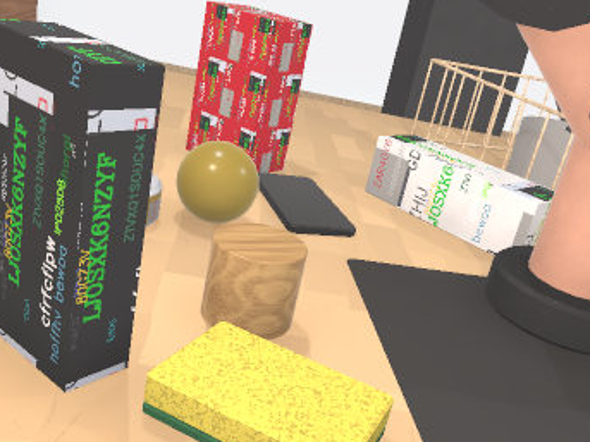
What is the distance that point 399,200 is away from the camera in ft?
2.459

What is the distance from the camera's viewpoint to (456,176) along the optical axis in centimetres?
69.5

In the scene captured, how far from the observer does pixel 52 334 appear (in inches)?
13.83

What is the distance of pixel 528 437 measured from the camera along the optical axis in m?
0.398

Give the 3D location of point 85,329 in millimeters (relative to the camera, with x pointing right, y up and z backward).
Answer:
(-107, -55, -347)

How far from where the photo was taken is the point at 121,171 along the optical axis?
1.071 feet

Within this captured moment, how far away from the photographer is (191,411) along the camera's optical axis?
1.100ft

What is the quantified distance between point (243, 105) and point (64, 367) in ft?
1.420

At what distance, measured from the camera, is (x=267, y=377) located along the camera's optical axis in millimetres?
358

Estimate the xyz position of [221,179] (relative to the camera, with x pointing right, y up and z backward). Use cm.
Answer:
(-6.1, 3.4, -56.5)

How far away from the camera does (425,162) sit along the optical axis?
28.34 inches

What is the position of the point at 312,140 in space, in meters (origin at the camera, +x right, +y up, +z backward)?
(0.024, 0.113, -0.957)

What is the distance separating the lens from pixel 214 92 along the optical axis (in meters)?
0.751
